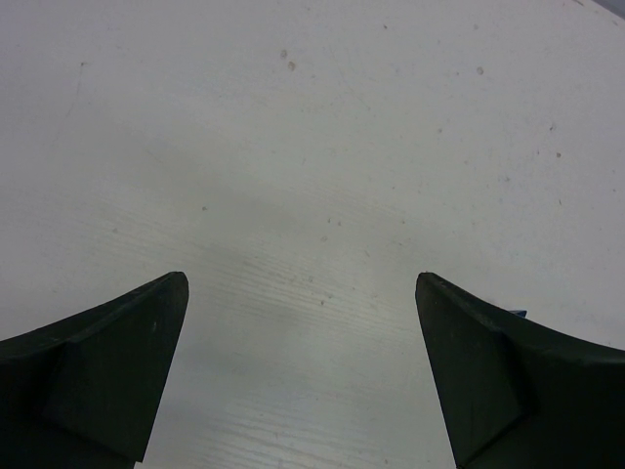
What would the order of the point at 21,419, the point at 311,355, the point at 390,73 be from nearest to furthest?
the point at 21,419, the point at 311,355, the point at 390,73

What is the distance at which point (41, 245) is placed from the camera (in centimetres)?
21.8

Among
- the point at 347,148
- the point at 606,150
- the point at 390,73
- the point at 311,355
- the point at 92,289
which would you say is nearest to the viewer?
the point at 92,289

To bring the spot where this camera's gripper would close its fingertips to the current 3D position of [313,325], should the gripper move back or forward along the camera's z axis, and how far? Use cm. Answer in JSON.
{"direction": "forward", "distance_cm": 10.7}

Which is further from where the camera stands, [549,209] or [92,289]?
[549,209]

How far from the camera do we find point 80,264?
8.76 inches

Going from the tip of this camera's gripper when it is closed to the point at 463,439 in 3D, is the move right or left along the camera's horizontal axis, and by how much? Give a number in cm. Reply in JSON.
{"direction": "right", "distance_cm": 4.9}

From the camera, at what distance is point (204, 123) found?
0.261 meters

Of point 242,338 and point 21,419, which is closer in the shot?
point 21,419

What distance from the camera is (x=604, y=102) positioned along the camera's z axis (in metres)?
0.389

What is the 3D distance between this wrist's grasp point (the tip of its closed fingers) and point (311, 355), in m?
0.116

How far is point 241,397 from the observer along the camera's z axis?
23.3 cm

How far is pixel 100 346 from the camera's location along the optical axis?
0.089 meters

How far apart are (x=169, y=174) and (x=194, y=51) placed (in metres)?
0.095

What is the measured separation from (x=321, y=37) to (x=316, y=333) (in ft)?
0.754

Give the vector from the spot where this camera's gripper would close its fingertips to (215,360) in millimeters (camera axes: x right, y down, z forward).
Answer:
(-55, 51, 85)

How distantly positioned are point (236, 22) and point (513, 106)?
25.4cm

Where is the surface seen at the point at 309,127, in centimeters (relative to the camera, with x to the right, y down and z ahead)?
(-0.7, -8.2, 28.4)

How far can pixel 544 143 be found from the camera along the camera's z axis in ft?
1.155

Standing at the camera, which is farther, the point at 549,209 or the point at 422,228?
the point at 549,209

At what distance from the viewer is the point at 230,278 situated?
24.6 centimetres

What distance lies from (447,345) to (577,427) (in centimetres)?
5.5

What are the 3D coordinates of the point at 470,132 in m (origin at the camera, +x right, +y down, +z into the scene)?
(0.131, -0.091, 0.328)

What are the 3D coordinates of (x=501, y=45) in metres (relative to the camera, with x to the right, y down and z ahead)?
(0.175, -0.184, 0.361)

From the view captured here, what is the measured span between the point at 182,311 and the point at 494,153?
296 mm

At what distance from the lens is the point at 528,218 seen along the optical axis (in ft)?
1.079

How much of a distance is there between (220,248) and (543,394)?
0.208 meters
